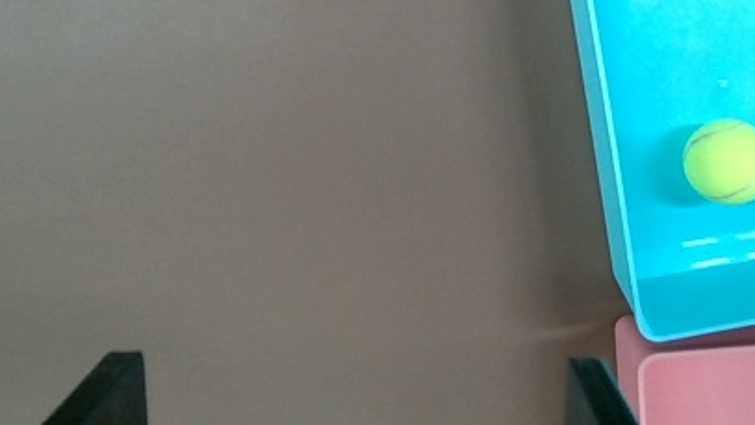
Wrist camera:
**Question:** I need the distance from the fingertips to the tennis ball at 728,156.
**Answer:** Roughly 44.4 cm.

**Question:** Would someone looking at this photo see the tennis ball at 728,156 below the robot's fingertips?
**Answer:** No.

